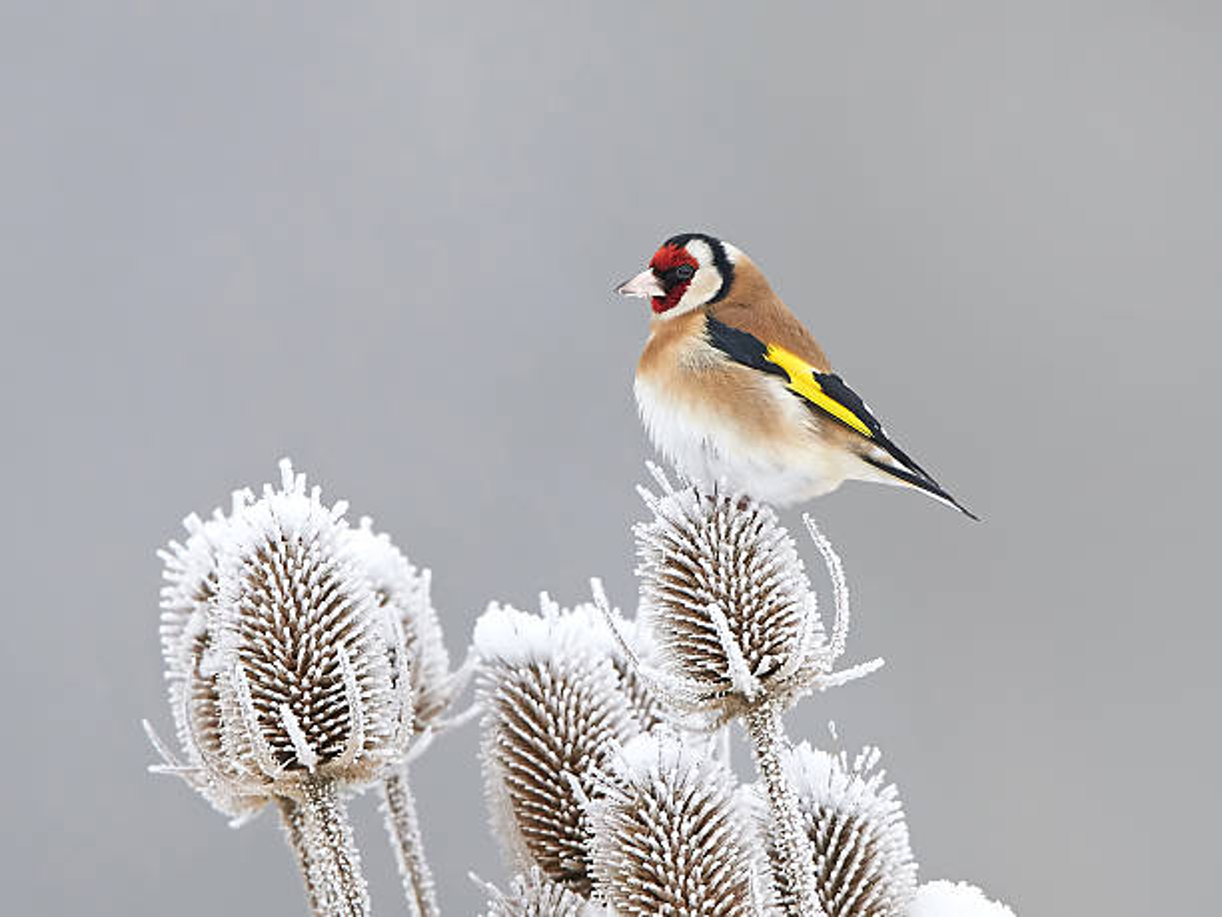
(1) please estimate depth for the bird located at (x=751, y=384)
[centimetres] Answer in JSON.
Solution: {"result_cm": 68.9}
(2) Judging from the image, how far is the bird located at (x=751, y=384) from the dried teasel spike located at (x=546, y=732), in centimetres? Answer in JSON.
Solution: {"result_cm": 13.4}
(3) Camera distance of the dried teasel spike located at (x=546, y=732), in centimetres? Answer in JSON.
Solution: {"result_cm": 61.7}
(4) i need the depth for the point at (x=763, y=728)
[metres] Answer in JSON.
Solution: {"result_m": 0.586}
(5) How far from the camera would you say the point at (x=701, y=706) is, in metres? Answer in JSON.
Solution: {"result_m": 0.584}
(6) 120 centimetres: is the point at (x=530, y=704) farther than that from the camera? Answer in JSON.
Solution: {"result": false}
